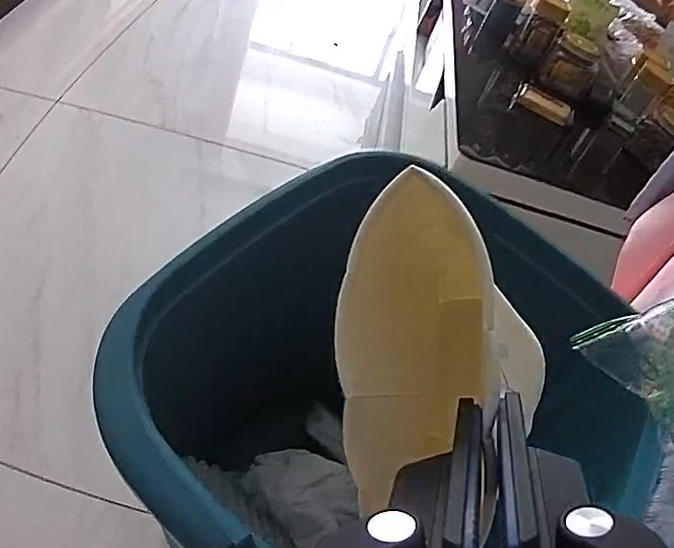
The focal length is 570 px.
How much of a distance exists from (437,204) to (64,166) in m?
1.123

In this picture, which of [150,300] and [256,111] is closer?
[150,300]

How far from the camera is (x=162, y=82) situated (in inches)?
51.85

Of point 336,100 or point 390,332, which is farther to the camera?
point 336,100

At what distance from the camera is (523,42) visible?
3.050 feet

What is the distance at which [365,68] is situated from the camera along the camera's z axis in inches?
63.46

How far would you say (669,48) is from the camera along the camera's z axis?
87.4cm

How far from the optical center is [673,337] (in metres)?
0.134

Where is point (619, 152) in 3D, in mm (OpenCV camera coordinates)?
(474, -210, 866)

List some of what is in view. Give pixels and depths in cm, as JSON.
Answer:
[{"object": "flattened paper cup", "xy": [412, 319], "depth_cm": 12.9}, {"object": "coffee table", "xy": [532, 153], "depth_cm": 78.9}, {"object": "bin", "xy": [302, 486], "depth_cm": 23.8}]

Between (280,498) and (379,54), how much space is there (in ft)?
5.459

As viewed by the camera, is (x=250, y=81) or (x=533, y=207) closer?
(x=533, y=207)

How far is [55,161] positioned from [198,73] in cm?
48.1

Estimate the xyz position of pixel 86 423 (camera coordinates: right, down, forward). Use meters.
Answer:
(-0.382, 0.213, 0.764)

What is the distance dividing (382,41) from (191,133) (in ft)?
2.719

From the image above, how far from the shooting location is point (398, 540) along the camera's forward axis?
3.06 inches

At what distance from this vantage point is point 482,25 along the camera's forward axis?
3.486ft

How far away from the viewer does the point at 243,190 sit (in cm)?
115.9
